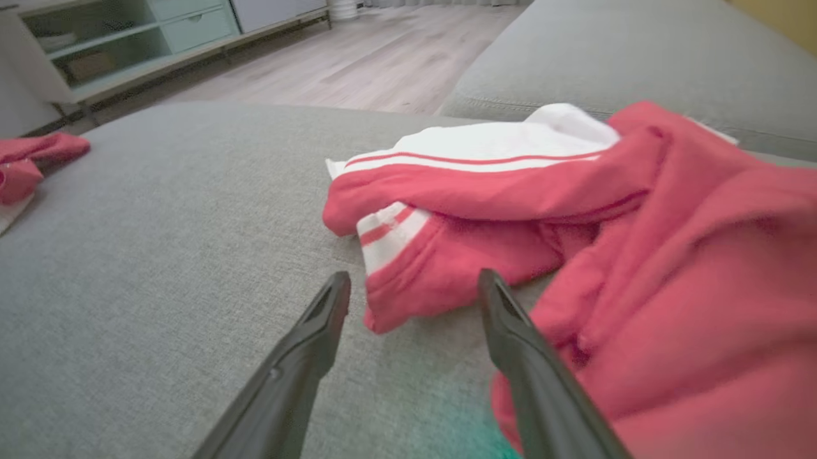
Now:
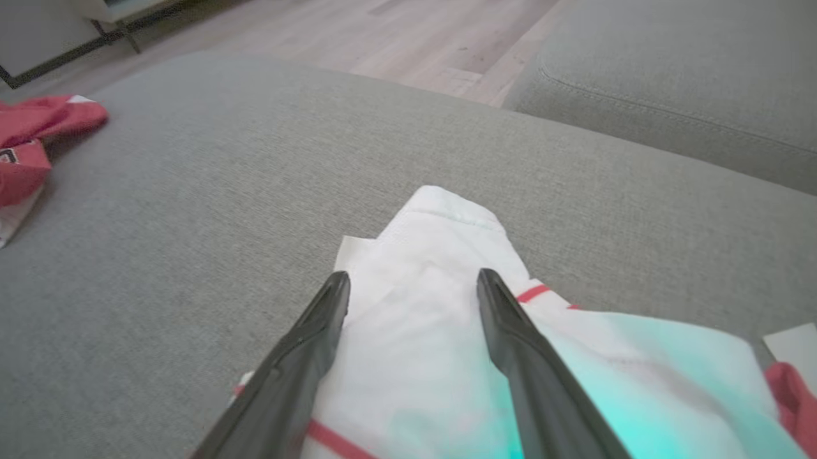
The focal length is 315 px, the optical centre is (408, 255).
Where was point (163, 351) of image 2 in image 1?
[152, 270]
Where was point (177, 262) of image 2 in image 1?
[162, 219]
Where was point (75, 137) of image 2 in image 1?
[60, 162]
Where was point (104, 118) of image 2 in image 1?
[87, 147]
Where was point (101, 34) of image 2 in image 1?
[62, 116]
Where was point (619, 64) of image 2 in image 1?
[514, 81]
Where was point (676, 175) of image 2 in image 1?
hidden
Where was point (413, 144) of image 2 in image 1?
[352, 133]
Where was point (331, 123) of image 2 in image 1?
[286, 128]
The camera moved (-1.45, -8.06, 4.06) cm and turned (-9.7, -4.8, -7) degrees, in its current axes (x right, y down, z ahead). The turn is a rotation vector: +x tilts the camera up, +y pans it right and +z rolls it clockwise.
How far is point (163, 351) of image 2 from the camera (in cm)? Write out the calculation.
Same point in image 1: (152, 270)
Lens distortion: small
With the camera's turn undone = (152, 270) rotated by (9.7, 4.8, 7) degrees = (193, 189)
Parallax in y = 189 - 351 = -162 px
Pixels from centre = 189 - 255 = -66 px
Depth = (focal length · move down - pixels from centre · move ahead) / parallax = (315 · (-8.06) - (-66) · 4.06) / (-162) = (-2538.9 - (-267.96)) / (-162) = -2270.94 / (-162) = 14.0 cm
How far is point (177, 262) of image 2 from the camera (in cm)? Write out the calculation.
Same point in image 1: (162, 219)
Lens distortion: small
With the camera's turn undone = (162, 219) rotated by (9.7, 4.8, 7) degrees = (202, 139)
Parallax in y = 139 - 262 = -123 px
Pixels from centre = 139 - 255 = -116 px
Depth = (focal length · move down - pixels from centre · move ahead) / parallax = (315 · (-8.06) - (-116) · 4.06) / (-123) = (-2538.9 - (-470.96)) / (-123) = -2067.94 / (-123) = 16.8 cm
